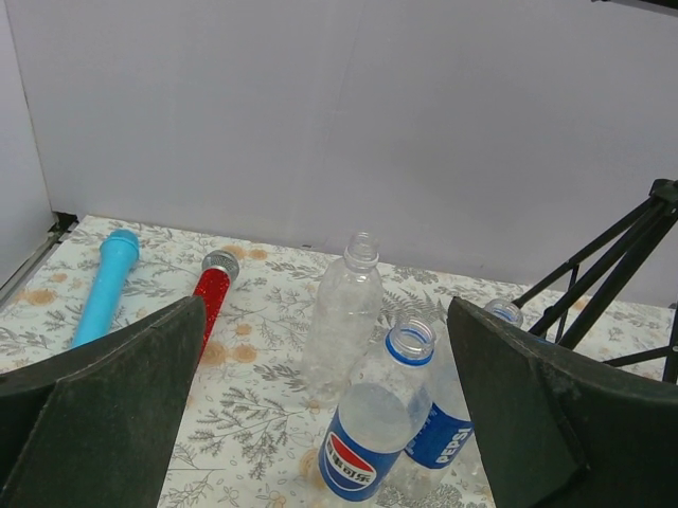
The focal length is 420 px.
| distance from the surface at (512,403) to the surface at (243,290) (centimetres) | 52.2 |
| distance from the surface at (322,245) to the surface at (268,440) (centimetres) | 36.0 |
| distance from the surface at (293,77) to the surface at (197,164) (centimetres) | 19.3 |
| the surface at (293,77) range from camera (centimetres) | 55.4 |
